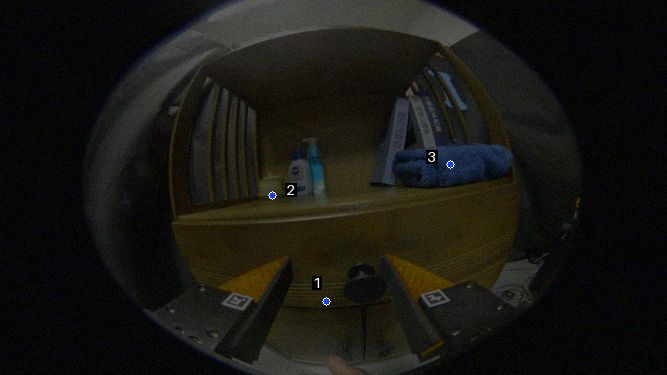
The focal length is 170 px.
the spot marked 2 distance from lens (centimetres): 42.9
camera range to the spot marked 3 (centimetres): 16.3
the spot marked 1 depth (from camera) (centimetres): 16.7
